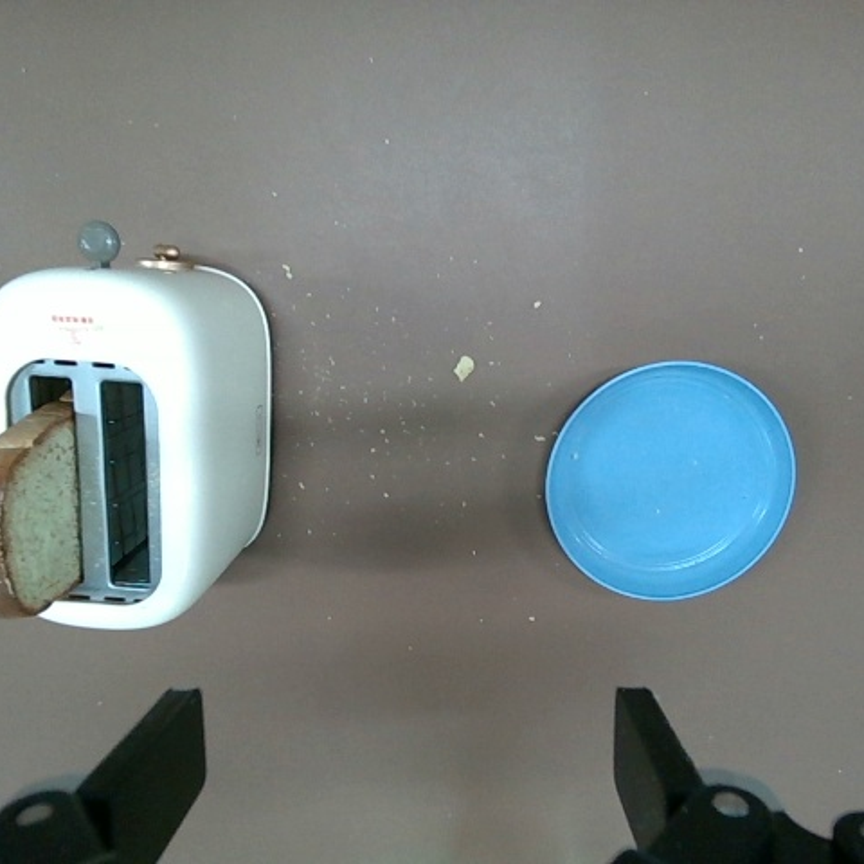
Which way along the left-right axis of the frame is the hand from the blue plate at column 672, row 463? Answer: left
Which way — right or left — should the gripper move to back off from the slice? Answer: right
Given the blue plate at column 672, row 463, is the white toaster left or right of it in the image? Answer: left
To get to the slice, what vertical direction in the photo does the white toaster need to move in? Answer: down
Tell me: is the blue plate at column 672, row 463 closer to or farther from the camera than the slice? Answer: farther
